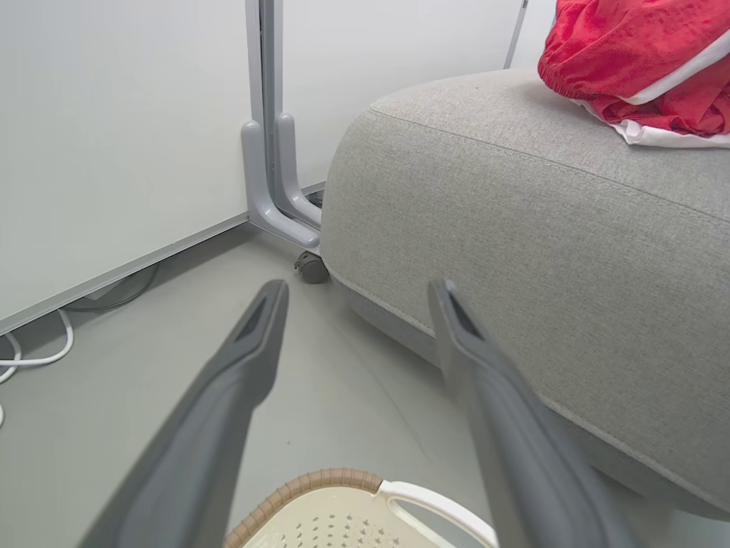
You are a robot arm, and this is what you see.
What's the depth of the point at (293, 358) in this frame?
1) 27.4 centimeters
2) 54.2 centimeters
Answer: 2
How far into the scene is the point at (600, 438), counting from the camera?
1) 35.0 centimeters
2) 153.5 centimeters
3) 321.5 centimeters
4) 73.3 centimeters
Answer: 1
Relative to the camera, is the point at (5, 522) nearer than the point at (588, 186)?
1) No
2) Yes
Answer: 1
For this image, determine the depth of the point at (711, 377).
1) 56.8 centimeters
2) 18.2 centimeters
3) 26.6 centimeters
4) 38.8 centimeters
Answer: 3
